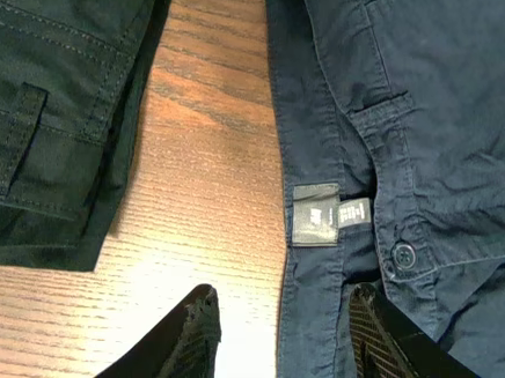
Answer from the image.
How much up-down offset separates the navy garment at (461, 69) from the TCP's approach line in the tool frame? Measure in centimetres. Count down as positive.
-2

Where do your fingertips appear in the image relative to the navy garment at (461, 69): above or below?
below

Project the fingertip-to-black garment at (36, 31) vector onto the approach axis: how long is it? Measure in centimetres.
11

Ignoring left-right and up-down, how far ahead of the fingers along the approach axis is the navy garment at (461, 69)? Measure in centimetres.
20

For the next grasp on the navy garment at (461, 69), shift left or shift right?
right

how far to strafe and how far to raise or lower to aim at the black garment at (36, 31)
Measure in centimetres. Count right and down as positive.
-11, -5

